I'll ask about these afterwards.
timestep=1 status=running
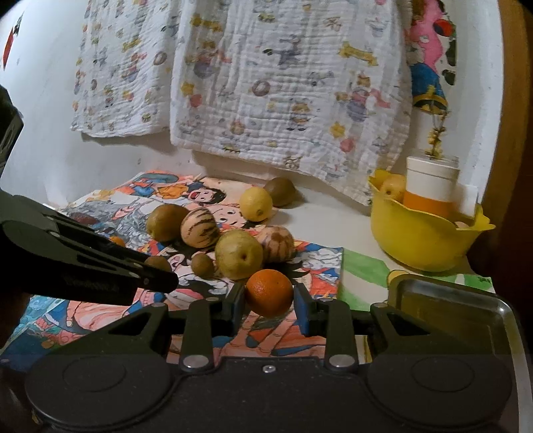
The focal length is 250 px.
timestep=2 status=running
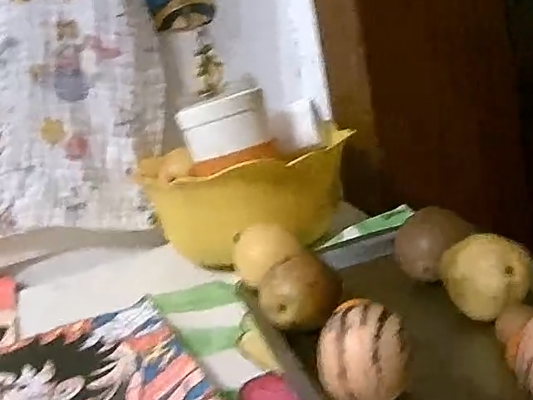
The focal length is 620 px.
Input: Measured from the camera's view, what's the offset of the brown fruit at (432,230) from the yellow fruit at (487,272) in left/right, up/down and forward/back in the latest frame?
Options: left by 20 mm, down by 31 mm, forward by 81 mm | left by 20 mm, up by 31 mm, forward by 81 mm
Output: left by 20 mm, up by 31 mm, forward by 81 mm
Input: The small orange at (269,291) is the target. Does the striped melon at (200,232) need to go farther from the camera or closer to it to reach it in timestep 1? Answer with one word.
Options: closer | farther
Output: closer
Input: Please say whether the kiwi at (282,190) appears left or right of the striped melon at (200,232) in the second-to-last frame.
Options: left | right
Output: right
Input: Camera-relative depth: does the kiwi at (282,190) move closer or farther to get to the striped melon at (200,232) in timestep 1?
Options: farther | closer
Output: closer
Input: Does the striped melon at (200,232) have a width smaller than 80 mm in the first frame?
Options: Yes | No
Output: Yes
